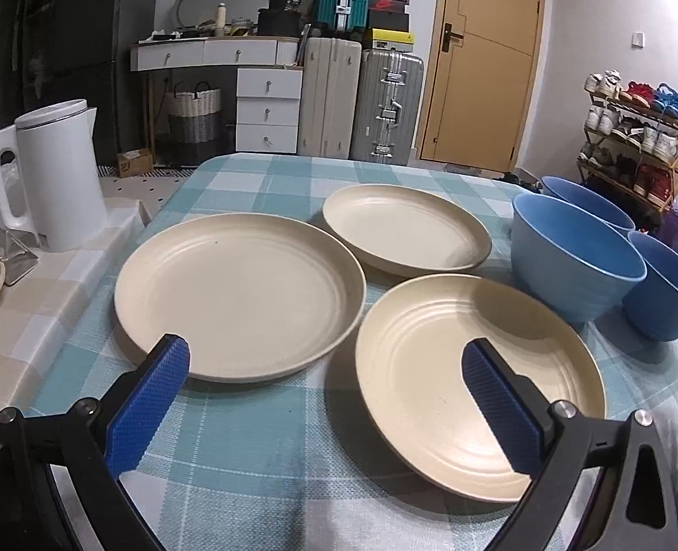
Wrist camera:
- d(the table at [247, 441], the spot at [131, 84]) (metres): 2.5
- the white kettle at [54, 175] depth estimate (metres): 0.4
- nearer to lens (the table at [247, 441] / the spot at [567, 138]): table at [247, 441]
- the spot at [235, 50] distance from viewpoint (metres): 1.5
